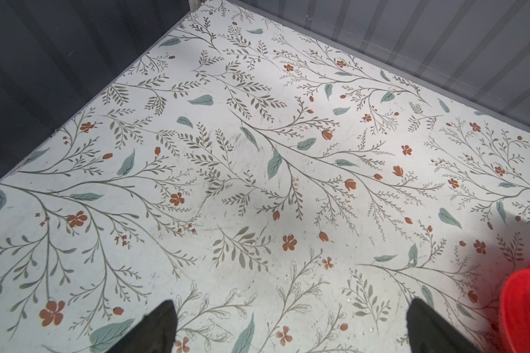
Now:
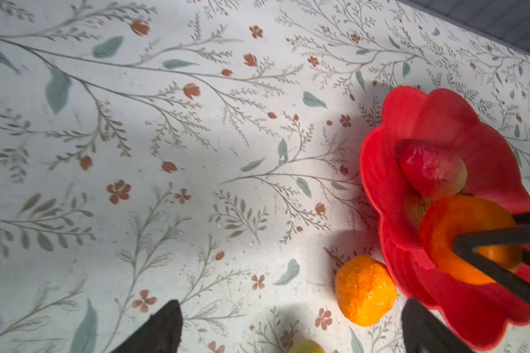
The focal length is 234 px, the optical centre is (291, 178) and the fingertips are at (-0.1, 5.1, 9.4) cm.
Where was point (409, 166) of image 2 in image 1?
out of view
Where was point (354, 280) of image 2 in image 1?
out of view
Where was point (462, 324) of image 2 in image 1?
out of view
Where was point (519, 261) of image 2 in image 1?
out of view
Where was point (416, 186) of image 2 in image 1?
out of view
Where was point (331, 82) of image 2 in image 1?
[469, 206]
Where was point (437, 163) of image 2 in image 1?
out of view
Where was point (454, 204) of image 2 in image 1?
out of view
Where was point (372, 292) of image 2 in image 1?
out of view
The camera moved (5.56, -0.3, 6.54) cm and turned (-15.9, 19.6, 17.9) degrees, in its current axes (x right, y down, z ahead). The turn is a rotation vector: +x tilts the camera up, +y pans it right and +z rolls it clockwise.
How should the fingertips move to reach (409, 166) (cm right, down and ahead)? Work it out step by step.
In image 1: out of view, so can't triangulate
Depth by eye ≈ 26.5 cm
Right of the camera = (x - centre x) * depth / focal length = (409 - 291) * 26.5 / 234 = 13.4 cm
Down from the camera = (y - centre y) * depth / focal length = (166 - 178) * 26.5 / 234 = -1.4 cm
From the fingertips = (right, down, depth) - fingertips = (13.4, -1.4, 26.5) - (-0.1, 5.1, 9.4) = (13.5, -6.5, 17.1) cm
Between the fingers? no
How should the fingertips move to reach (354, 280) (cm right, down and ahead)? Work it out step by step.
In image 1: out of view, so can't triangulate
Depth by eye ≈ 18.7 cm
Right of the camera ≈ 5.1 cm
Down from the camera ≈ 7.6 cm
From the fingertips = (right, down, depth) - fingertips = (5.1, 7.6, 18.7) - (-0.1, 5.1, 9.4) = (5.2, 2.5, 9.3) cm
Between the fingers? no
